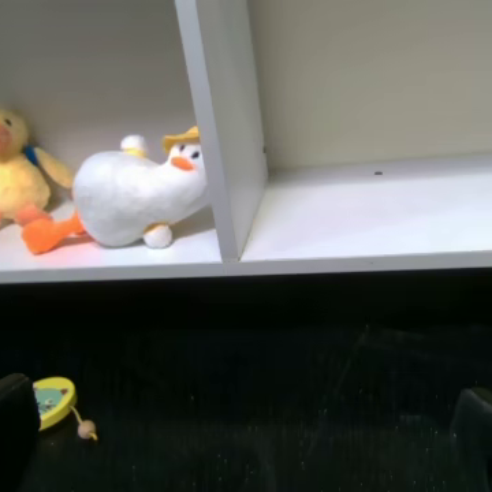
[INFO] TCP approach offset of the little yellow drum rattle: 6.9 inches
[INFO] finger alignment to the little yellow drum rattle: Left: 6.1 inches; down: 7.2 inches
